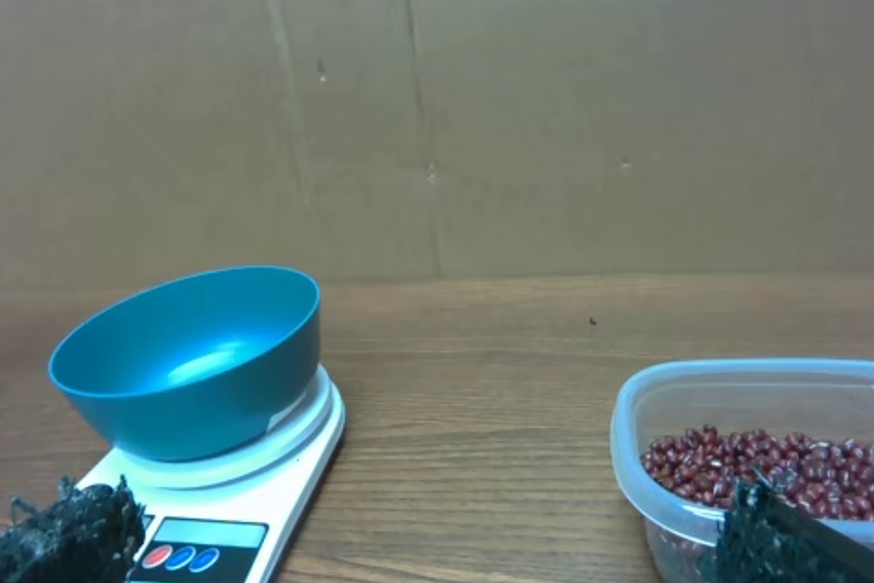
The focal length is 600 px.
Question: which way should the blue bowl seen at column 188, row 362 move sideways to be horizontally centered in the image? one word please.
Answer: Right.

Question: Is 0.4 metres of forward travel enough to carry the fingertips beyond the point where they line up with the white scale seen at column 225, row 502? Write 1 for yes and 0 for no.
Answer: 1

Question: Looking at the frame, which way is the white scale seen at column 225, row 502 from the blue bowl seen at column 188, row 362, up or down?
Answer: Down.

